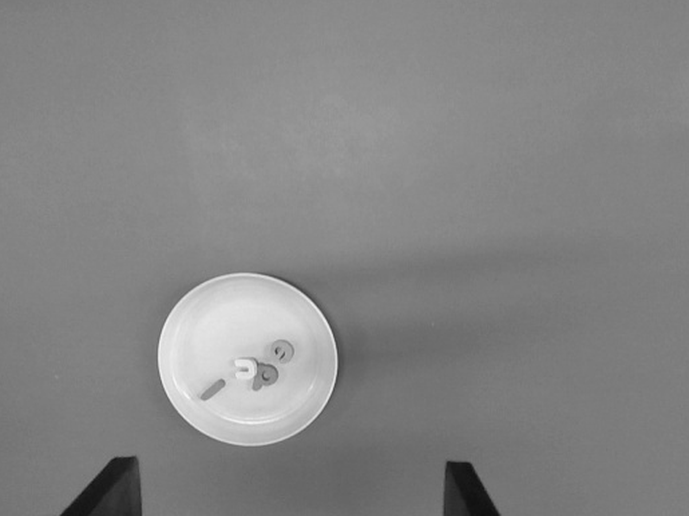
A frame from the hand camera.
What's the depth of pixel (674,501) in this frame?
approx. 608 millimetres
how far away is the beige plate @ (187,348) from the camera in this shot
approx. 579 millimetres
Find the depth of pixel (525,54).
approx. 550 millimetres
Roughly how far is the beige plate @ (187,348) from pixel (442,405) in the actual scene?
approx. 299 millimetres
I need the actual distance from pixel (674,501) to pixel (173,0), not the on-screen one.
approx. 802 millimetres
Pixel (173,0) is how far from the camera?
approx. 542 millimetres
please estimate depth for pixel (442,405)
approx. 594 millimetres
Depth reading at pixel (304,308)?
approx. 568 millimetres
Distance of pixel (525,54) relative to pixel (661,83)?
approx. 147 millimetres
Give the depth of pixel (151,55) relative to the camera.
approx. 548 millimetres
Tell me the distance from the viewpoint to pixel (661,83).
approx. 555 millimetres
